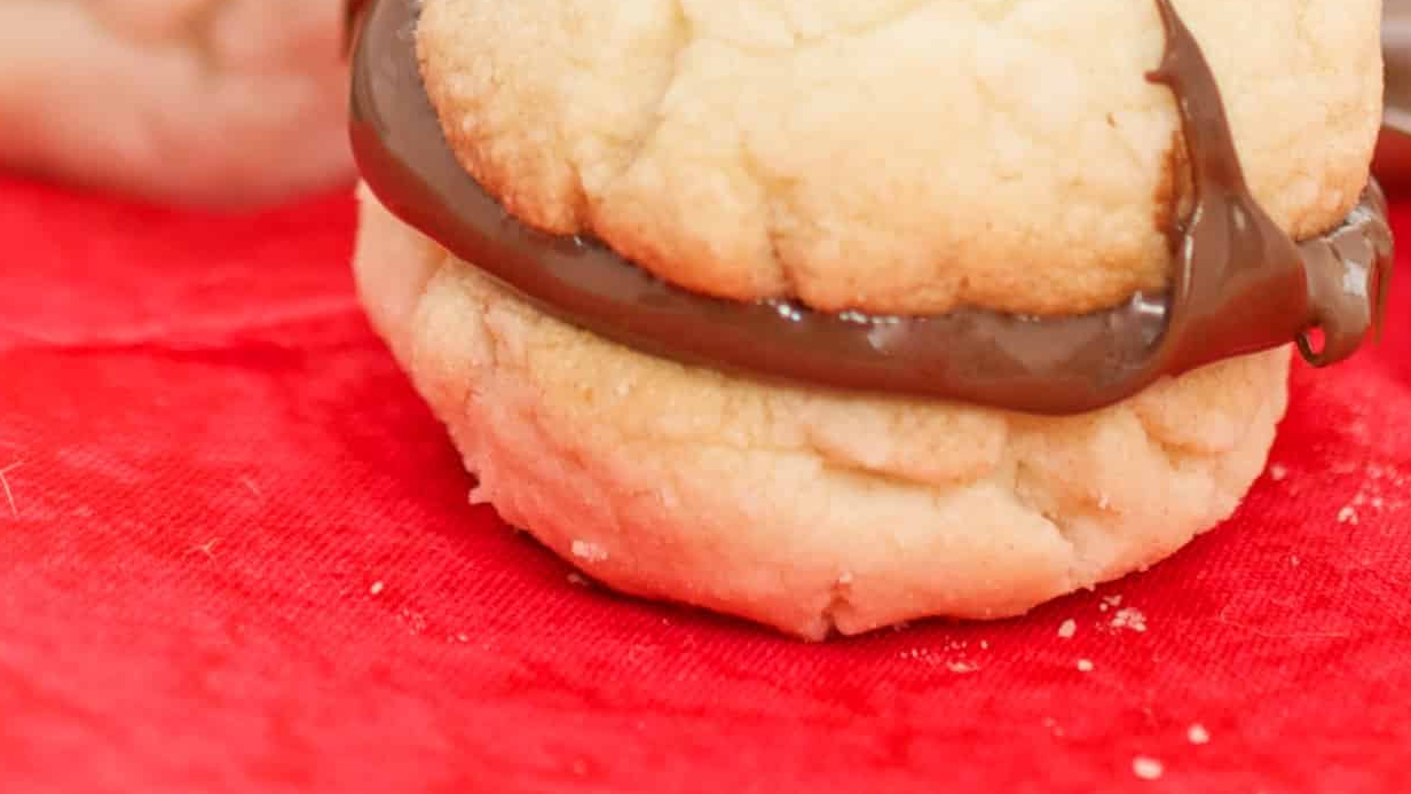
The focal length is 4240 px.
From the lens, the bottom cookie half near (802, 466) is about 6.7 in away.
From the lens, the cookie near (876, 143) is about 6.6 in away.
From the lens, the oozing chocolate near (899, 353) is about 6.6 in away.
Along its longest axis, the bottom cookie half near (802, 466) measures 1.3 in.
